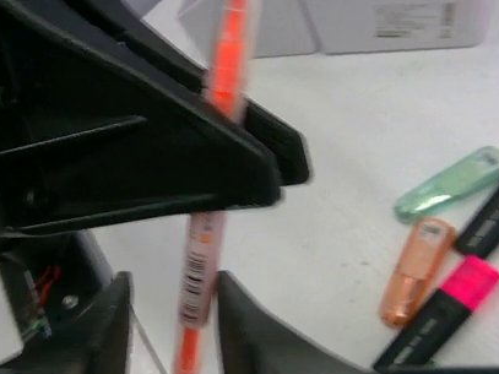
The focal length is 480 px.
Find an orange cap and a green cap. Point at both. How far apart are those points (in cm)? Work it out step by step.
Orange cap: pixel (416, 274), depth: about 34.2 cm
Green cap: pixel (451, 183), depth: about 35.9 cm
Gap across the image: about 7.5 cm
Depth gap = 35.9 - 34.2 = 1.7 cm
Total distance = sqrt(gap across the image^2 + depth gap^2) = sqrt(7.5^2 + 1.7^2) = 7.7 cm
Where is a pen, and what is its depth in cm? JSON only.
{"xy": [226, 47], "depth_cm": 11.4}
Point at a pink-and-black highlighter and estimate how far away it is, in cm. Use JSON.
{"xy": [446, 309], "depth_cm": 31.9}
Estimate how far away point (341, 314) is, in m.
0.367
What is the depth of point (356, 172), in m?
0.415
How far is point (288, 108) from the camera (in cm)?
48.3
